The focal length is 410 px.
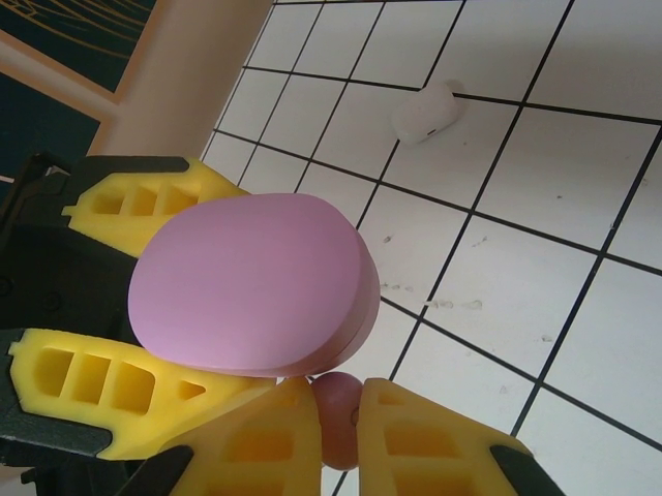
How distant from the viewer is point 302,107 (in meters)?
0.495

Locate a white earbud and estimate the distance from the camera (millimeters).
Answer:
[426, 111], 370 millimeters

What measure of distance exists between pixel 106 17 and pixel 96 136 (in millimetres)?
152

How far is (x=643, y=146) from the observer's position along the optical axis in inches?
11.17

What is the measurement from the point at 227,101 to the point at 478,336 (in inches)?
18.78

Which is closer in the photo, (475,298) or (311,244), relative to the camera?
(311,244)

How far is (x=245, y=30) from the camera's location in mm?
614

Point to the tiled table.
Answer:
[579,187]

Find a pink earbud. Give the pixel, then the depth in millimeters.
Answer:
[336,419], 83 millimeters

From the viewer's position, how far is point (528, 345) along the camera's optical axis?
0.294m

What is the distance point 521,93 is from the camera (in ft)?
1.127

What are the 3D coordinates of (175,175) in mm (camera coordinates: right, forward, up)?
(-46, 121, 23)

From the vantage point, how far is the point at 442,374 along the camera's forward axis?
324 mm

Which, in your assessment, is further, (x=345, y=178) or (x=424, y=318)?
(x=345, y=178)

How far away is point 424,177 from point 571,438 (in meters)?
0.233

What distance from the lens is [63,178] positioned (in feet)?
0.411

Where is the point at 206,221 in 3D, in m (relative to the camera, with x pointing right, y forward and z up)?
(-0.029, 0.094, 0.007)

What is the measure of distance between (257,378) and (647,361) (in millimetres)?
272

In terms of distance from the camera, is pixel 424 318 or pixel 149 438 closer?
pixel 149 438

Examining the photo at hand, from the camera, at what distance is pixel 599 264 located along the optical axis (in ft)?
0.924
